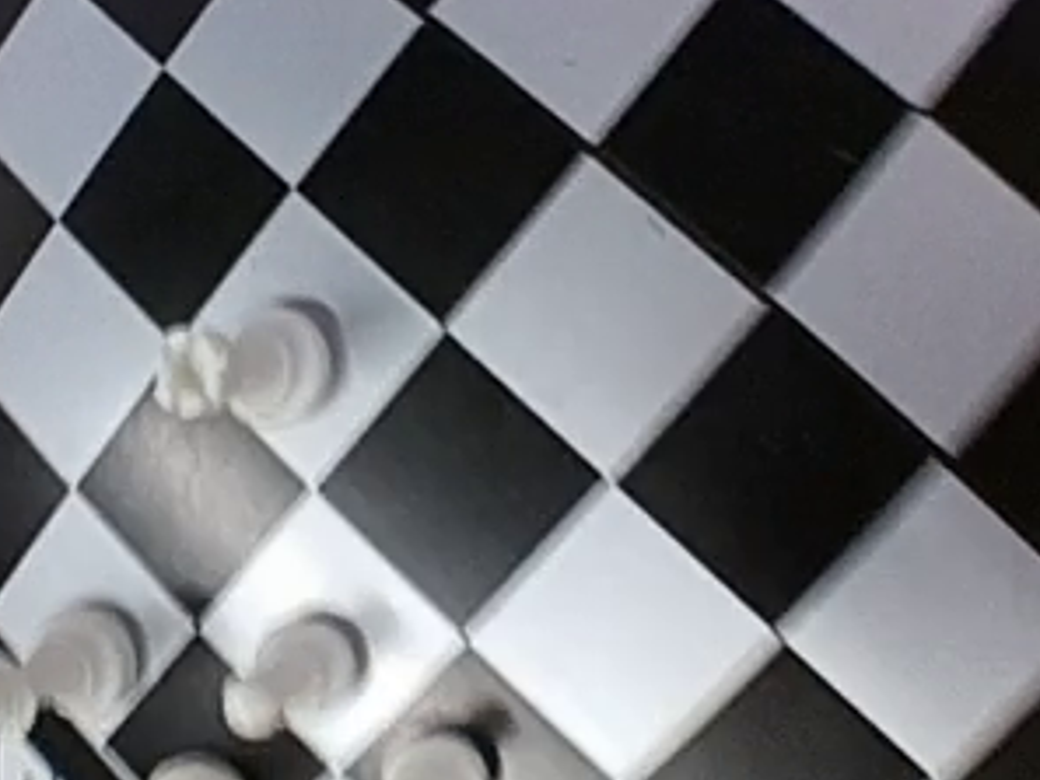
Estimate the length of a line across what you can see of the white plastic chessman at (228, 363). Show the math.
Actual span ≈ 2.5 cm
Edges: (162, 363), (334, 363)
Span in pixels = 334 − 162 = 172 px
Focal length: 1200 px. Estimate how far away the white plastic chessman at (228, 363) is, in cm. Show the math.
Distance from the camera = focal length × actual span ÷ span in pixels = 1200 × 2.5 ÷ 172 = 17.4 cm
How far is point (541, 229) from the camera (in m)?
0.163
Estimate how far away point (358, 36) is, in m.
0.174
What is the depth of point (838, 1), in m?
0.148
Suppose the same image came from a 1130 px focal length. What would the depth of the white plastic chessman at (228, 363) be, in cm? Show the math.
Distance from the camera = focal length × actual span ÷ span in pixels = 1130 × 2.5 ÷ 172 = 16.4 cm
